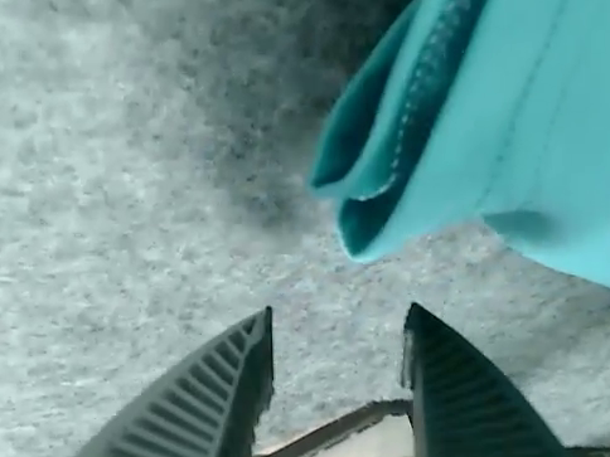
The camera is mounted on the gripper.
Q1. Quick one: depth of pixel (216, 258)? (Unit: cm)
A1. 13.2cm

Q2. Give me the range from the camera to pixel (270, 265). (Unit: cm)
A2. 13.8cm

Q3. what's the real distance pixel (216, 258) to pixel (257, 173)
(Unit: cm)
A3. 2.6cm

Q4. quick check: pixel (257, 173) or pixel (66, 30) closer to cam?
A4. pixel (66, 30)

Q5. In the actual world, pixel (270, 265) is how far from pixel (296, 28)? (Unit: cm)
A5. 6.0cm

